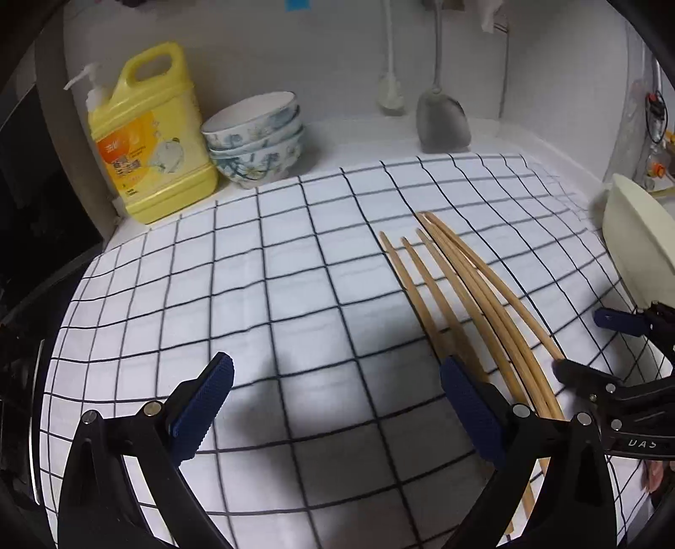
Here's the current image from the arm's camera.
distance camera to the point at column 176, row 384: 5.4 inches
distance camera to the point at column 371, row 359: 5.7 inches
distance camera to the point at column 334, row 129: 13.3 inches
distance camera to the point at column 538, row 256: 7.3 inches
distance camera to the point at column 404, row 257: 7.6 inches
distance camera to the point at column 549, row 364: 4.9 inches
